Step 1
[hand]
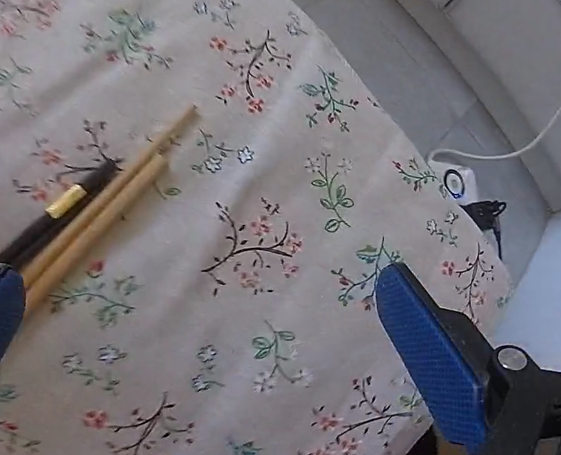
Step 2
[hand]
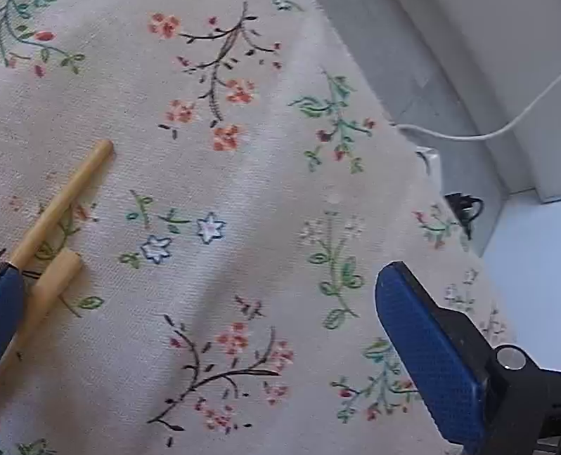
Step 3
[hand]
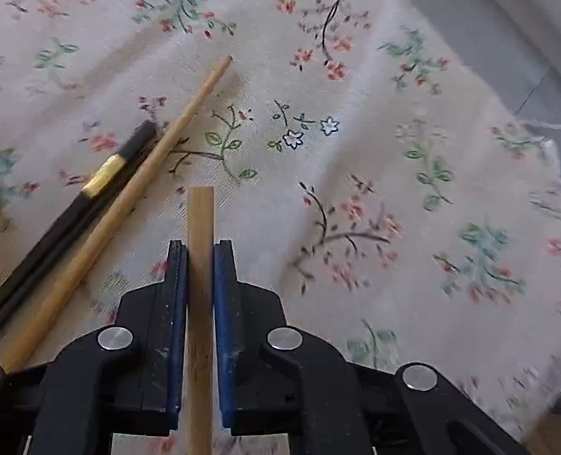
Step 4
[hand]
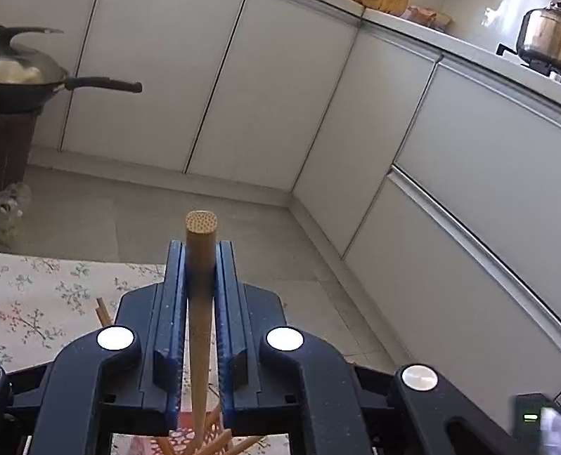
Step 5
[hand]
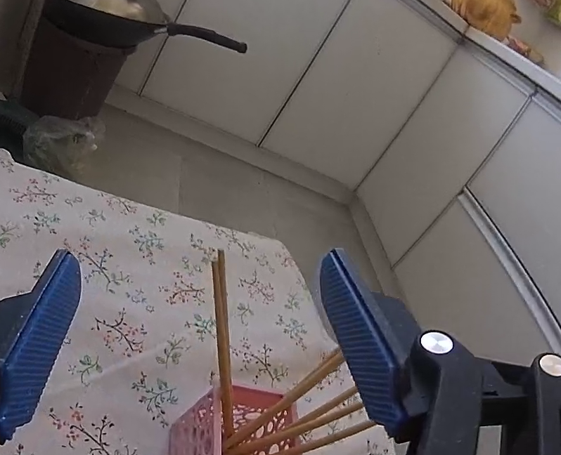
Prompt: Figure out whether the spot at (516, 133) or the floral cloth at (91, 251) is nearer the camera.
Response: the floral cloth at (91, 251)

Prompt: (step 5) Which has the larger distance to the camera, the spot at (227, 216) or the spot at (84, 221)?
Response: the spot at (227, 216)

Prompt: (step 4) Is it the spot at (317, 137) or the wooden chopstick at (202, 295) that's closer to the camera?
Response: the wooden chopstick at (202, 295)

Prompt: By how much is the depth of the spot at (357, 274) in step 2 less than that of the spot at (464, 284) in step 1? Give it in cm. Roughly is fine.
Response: 10cm

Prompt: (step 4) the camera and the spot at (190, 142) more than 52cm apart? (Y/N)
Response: Y

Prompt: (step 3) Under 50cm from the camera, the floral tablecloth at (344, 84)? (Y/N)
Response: Y

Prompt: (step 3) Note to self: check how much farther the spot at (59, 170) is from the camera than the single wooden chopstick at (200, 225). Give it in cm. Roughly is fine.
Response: 5cm

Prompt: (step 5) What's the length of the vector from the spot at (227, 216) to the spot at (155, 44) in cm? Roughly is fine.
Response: 51cm

